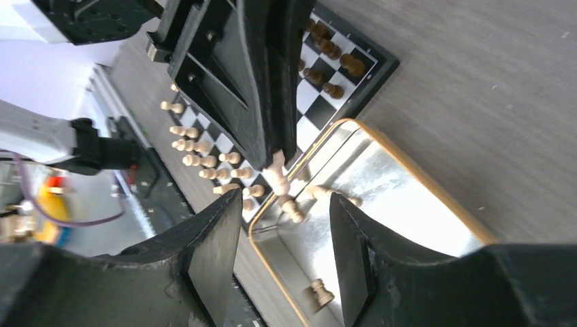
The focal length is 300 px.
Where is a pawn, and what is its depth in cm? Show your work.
Pixel: (167, 105)
Edge pixels: (161, 104), (183, 109)
Apparent size = √((183 − 161)² + (109 − 104)²) = 23 px
Real size ≈ 3.6 cm
Depth = focal length × real size ÷ apparent size = 300 × 3.6 ÷ 23 = 47.0 cm
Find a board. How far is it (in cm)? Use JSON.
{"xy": [321, 109], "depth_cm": 34.2}
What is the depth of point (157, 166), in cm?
55.7
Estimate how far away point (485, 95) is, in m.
0.263
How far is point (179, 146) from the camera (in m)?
0.420
